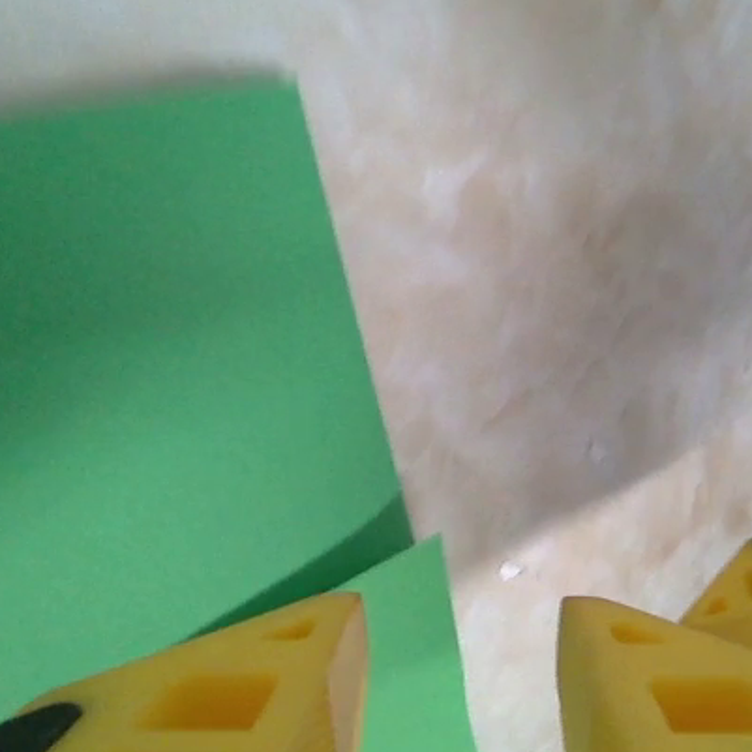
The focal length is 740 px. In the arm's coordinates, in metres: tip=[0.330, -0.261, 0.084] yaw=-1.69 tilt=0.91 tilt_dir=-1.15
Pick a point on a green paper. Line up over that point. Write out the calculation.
Green paper: pixel (128, 436)
Spot straight below the gripper: (193, 531)
Error right in the image ~ -0.012 m
Error up in the image ~ 0.020 m
Image right, in the arm's axes = (cos(yaw), sin(yaw)) = (cos(-1.69), sin(-1.69)) = (-0.119, -0.993)
Image up, in the arm's axes = (-sin(yaw), cos(yaw)) = (0.993, -0.119)
Move = error right * image right + error up * image up = -0.012 * (-0.119, -0.993) + 0.020 * (0.993, -0.119) = (0.021, 0.010) m
New position = tip + move = (0.330, -0.261) + (0.021, 0.010) = (0.351, -0.251) m
Length of the move = sqrt(0.021**2 + 0.010**2) = 0.023 m
Lined up before moving (within 0.02 m)? 0.023 >= 0.02, so no
